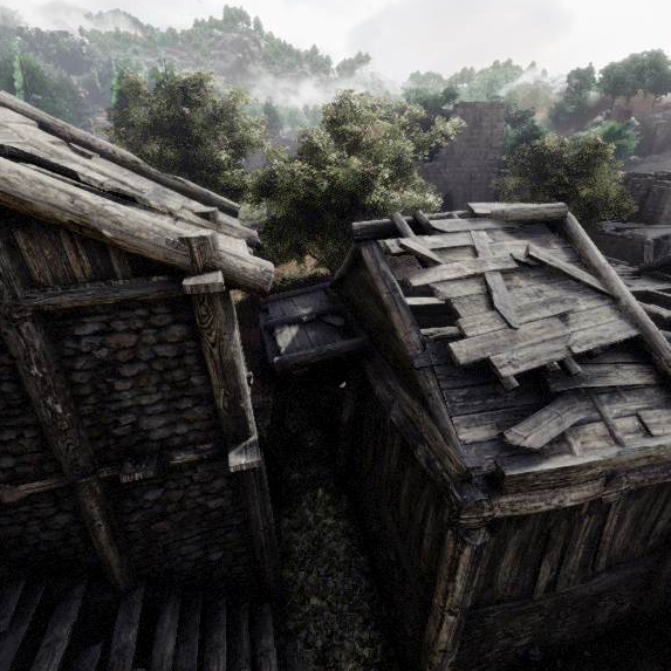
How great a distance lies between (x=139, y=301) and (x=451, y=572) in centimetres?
606

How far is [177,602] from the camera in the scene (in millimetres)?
7286

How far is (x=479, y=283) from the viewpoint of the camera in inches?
274

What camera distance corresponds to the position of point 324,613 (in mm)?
8561

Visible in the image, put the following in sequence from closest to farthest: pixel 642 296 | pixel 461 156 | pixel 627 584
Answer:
pixel 627 584 < pixel 642 296 < pixel 461 156

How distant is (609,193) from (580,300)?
17742mm

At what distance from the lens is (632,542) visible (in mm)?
7120

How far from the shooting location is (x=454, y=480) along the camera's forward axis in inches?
226

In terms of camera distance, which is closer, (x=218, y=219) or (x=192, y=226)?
(x=192, y=226)

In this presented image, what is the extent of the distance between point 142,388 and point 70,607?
13.2 ft

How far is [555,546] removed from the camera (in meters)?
6.37

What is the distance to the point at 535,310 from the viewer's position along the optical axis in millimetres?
6789

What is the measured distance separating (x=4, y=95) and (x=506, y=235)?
35.3 feet

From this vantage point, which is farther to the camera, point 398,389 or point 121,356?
point 398,389

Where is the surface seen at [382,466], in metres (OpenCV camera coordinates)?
(1.03, 2.89, 8.41)

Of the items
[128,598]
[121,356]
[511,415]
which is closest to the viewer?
[121,356]

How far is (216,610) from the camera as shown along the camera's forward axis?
7685 mm

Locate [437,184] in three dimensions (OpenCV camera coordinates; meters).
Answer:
(7.41, -11.04, 26.93)

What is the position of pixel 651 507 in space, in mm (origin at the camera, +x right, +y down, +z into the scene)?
(5639, 3059, 6808)

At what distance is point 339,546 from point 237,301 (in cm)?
1248

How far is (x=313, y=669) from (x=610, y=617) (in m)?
6.19

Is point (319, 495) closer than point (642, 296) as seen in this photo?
Yes

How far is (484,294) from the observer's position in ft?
22.5
